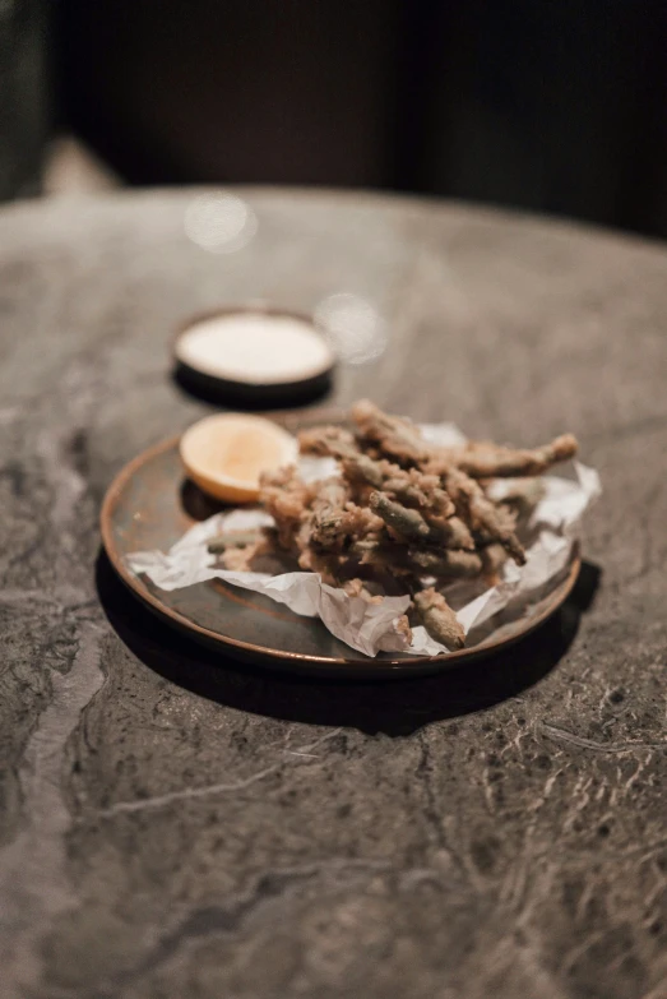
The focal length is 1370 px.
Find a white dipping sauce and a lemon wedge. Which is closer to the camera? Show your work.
White dipping sauce: at (255, 348), depth ≈ 82.8 cm
Lemon wedge: at (235, 454), depth ≈ 65.8 cm
Comparison: 65.8 < 82.8
Answer: lemon wedge
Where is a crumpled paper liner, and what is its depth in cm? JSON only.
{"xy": [383, 615], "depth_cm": 54.6}
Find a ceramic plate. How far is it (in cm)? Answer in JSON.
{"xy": [248, 613], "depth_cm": 56.9}
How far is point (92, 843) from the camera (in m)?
0.488
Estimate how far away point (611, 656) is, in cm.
59.4
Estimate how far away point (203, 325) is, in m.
0.847
